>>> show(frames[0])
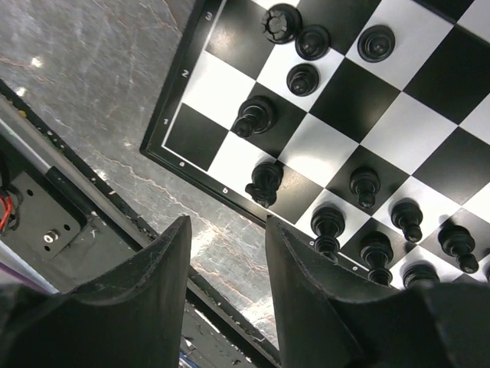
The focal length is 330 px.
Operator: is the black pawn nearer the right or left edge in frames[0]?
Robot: right
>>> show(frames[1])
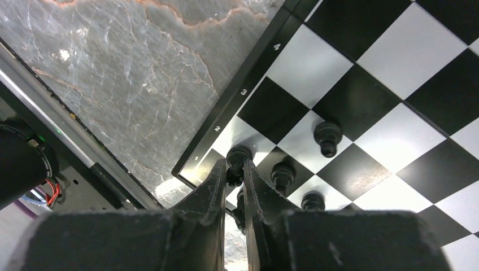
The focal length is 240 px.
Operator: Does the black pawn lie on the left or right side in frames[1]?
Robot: right
